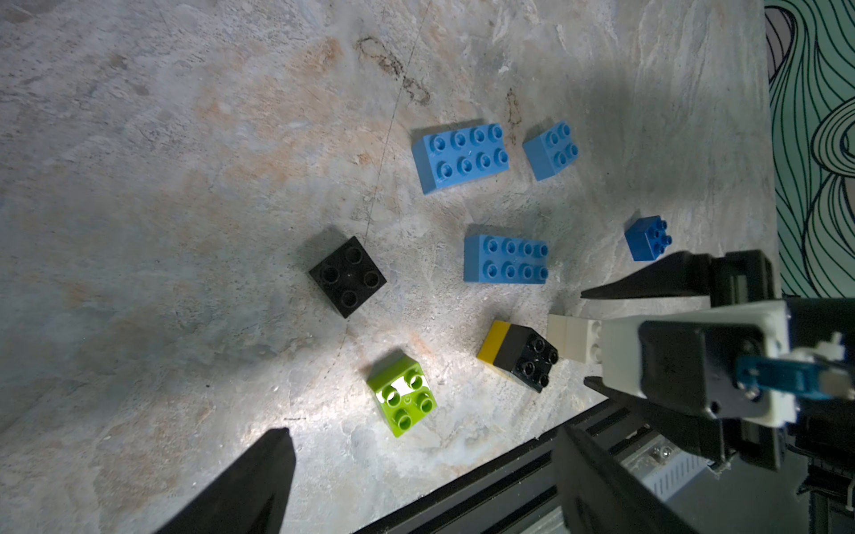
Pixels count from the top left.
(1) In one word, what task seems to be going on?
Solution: Stacking
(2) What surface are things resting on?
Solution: They are on a mottled grey, stone-look surface with some brownish patches.
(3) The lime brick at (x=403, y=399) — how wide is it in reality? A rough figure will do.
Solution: Roughly 3 centimetres
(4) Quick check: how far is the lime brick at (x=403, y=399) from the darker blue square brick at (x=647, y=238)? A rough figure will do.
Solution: Roughly 28 centimetres
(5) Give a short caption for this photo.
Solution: Colourful toy bricks lie scattered near robot grippers.
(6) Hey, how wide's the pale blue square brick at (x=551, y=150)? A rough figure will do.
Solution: Roughly 4 centimetres
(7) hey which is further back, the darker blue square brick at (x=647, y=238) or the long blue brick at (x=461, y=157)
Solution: The darker blue square brick
